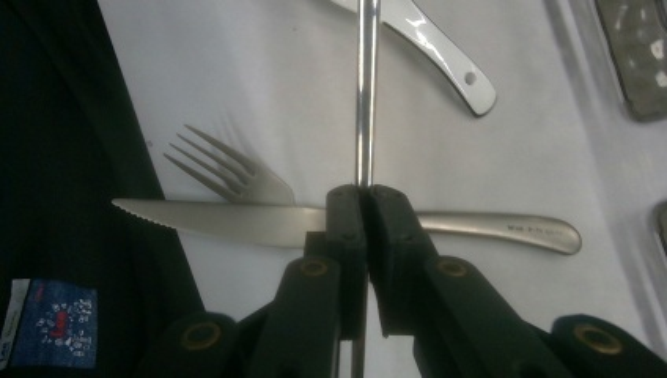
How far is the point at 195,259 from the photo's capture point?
0.566 ft

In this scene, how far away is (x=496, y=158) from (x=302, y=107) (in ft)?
0.342

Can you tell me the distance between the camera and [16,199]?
18.5 centimetres

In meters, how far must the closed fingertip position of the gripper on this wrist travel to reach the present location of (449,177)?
0.084

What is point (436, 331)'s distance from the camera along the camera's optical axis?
0.205 feet

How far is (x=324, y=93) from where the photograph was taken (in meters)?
0.176

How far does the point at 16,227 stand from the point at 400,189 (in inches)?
8.16

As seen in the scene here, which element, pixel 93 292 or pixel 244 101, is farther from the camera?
pixel 93 292

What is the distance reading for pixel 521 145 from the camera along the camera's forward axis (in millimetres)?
179

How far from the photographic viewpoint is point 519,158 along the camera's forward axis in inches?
7.06

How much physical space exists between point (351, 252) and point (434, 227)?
11.2 centimetres

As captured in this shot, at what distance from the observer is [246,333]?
60mm

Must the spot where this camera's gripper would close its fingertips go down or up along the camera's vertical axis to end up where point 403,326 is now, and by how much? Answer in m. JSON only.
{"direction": "down", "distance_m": 0.024}

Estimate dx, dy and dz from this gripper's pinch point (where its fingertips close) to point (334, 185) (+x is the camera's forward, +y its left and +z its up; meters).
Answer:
(0.064, 0.008, 0.009)

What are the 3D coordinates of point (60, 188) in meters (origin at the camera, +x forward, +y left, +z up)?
(0.191, 0.154, 0.000)

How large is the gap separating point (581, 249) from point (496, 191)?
0.183 ft

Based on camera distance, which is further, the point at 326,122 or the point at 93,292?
the point at 93,292

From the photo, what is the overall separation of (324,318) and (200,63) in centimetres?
15.9

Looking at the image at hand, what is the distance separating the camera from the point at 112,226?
200mm

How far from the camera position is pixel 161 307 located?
0.662 feet

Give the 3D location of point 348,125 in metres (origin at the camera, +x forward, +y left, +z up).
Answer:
(0.176, -0.008, 0.033)

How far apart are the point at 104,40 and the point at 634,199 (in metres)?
0.294

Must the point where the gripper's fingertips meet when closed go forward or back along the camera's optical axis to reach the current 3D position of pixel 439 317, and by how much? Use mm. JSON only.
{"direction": "back", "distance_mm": 51}

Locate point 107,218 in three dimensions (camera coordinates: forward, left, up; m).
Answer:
(0.199, 0.132, -0.017)

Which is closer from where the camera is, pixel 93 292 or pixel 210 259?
pixel 210 259
